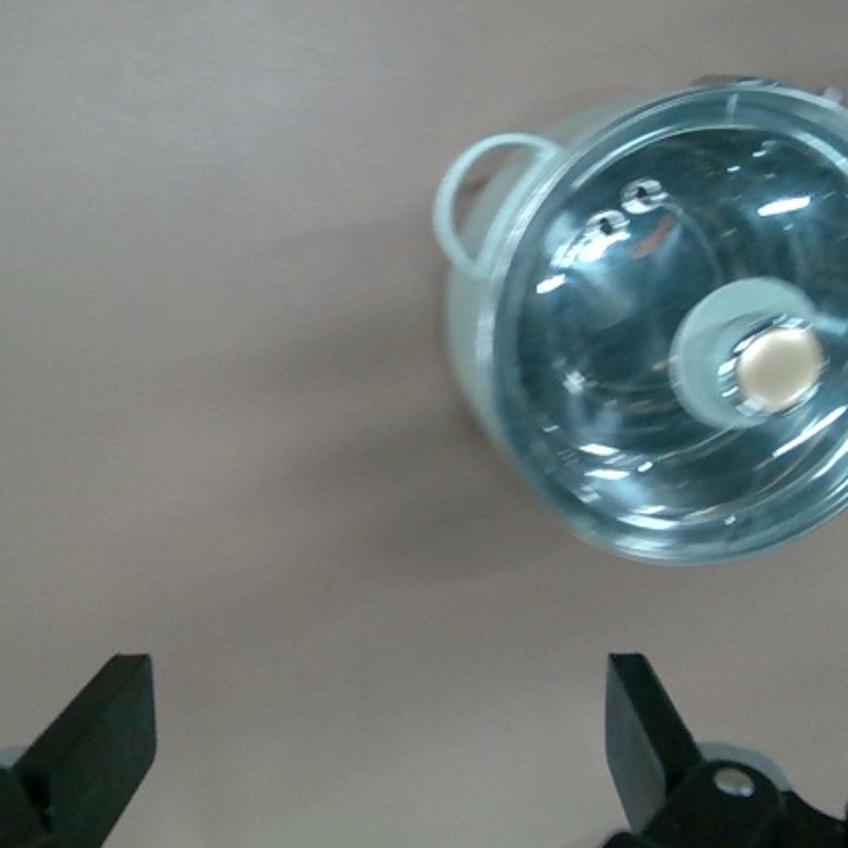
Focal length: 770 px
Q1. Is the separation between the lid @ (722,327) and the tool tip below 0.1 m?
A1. No

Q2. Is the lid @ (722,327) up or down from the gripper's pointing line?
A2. Up

